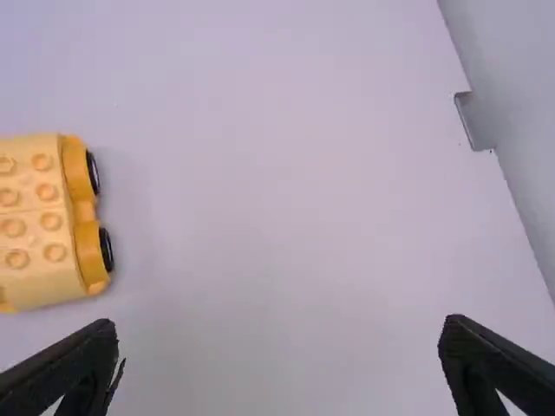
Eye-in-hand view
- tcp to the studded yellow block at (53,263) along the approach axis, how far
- 2.7 inches
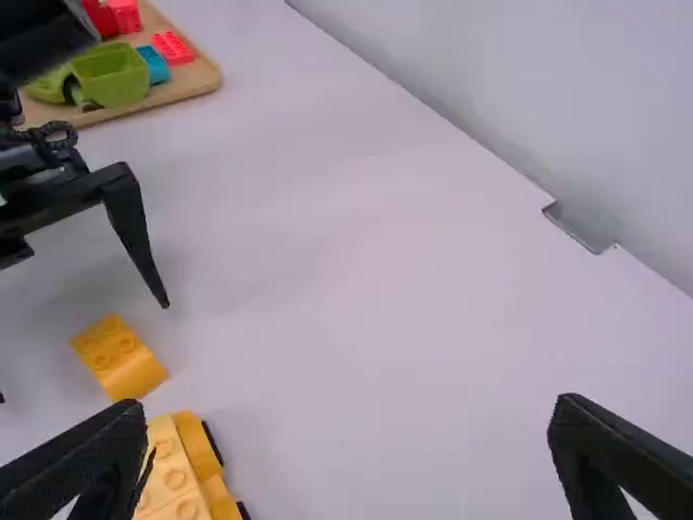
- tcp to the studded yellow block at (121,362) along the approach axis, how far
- 5.1 inches
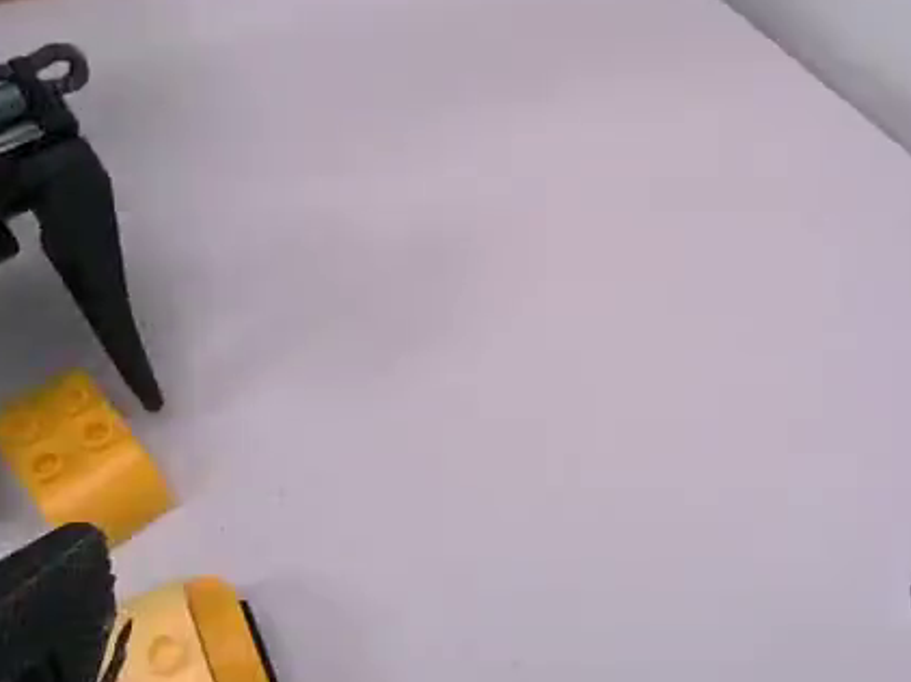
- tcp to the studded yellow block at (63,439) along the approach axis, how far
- 5.3 inches
